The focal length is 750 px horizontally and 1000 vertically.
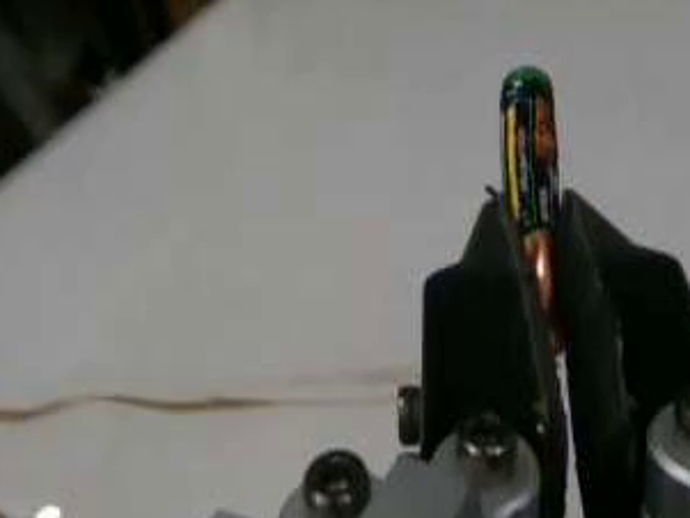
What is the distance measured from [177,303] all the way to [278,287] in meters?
0.054

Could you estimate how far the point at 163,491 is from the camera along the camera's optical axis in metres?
0.305

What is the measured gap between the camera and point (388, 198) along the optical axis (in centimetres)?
38.7

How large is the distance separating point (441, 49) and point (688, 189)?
0.654 feet

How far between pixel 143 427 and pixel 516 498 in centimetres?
27.4

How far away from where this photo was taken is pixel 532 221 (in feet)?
0.432

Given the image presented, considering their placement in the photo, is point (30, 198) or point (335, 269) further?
point (30, 198)

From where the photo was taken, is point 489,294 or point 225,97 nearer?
point 489,294

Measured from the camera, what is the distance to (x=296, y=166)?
0.435 meters

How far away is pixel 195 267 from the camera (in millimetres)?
398

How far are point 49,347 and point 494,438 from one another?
1.139ft

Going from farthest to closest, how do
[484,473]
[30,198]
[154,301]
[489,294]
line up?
1. [30,198]
2. [154,301]
3. [489,294]
4. [484,473]

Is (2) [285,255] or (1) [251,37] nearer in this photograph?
(2) [285,255]

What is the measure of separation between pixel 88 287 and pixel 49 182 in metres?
0.119

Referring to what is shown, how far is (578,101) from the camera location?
0.391 m

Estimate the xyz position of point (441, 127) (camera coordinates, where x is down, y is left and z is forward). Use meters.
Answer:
(-0.056, -0.055, 0.416)

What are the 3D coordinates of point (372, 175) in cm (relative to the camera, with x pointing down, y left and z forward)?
(-3.4, -1.6, 40.4)

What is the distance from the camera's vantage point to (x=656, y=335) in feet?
0.319

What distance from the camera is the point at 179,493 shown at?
301 millimetres

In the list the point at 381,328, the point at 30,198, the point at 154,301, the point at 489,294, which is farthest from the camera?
the point at 30,198

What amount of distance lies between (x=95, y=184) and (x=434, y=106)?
0.715 ft

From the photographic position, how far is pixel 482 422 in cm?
8.8

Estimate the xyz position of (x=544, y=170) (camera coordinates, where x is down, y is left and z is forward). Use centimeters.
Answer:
(-1.2, -3.7, 13.4)
